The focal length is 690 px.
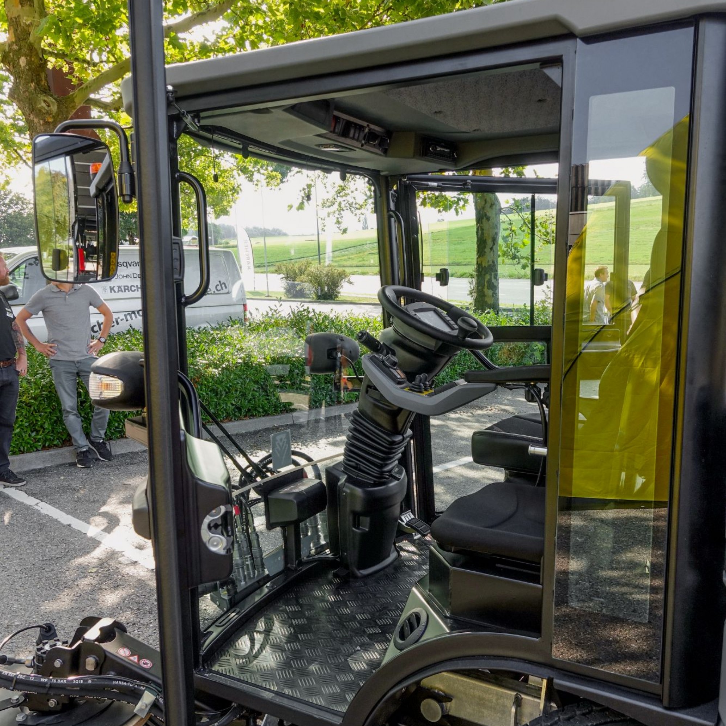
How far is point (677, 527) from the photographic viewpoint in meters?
1.23

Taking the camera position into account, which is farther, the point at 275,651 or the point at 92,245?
the point at 275,651

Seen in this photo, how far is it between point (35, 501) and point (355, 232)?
3.84 metres

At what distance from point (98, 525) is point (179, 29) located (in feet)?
17.2

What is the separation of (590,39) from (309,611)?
1.94 m

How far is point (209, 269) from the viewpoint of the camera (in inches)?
77.8

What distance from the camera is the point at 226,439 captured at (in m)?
2.35

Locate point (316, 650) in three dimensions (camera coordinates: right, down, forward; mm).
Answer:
(-147, 908, 2174)

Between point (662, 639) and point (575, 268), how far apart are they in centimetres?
70

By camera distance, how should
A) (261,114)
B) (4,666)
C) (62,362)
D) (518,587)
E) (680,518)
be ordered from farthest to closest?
(62,362)
(4,666)
(261,114)
(518,587)
(680,518)

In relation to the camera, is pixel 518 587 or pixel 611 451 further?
pixel 518 587

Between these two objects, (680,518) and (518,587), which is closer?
(680,518)

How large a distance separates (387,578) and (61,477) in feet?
14.0

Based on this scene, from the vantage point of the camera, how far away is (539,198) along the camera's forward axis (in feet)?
9.15

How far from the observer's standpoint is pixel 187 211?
6.66 ft

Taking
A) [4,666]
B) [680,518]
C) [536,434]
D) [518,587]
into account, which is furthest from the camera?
[536,434]

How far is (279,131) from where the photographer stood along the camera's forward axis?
7.11 feet

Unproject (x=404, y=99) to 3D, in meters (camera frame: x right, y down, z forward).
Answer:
(0.13, -0.82, 2.14)

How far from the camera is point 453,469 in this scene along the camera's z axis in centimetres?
335

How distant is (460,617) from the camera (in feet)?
5.39

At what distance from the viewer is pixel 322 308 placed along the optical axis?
105 inches

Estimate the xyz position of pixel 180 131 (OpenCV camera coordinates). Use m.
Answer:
(-0.48, -0.61, 1.82)

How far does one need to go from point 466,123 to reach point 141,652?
2.08 meters
